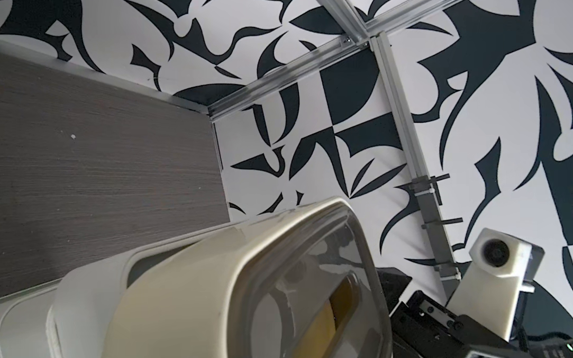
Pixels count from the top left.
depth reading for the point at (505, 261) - 31 centimeters
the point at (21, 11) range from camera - 47 centimeters
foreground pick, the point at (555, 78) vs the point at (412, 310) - the point at (412, 310)
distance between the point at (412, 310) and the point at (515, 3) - 64 centimeters
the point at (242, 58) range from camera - 81 centimeters
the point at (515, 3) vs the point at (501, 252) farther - the point at (515, 3)
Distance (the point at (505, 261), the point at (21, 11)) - 65 centimeters
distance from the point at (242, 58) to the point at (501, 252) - 65 centimeters
